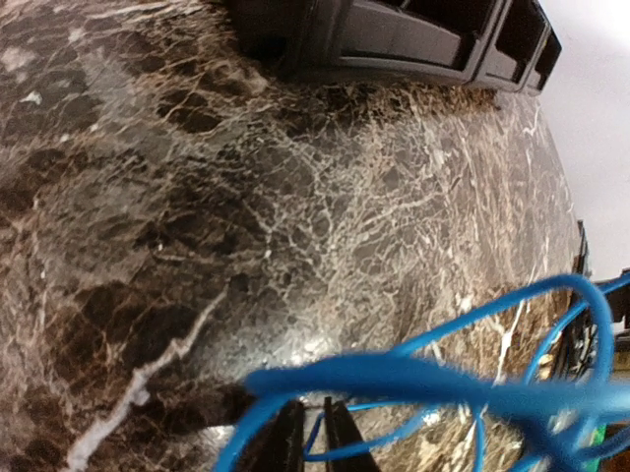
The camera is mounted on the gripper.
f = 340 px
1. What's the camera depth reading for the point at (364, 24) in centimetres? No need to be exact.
approximately 8 cm
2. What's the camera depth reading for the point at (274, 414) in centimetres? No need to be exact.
approximately 9 cm
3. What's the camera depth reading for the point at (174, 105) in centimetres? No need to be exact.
approximately 9 cm
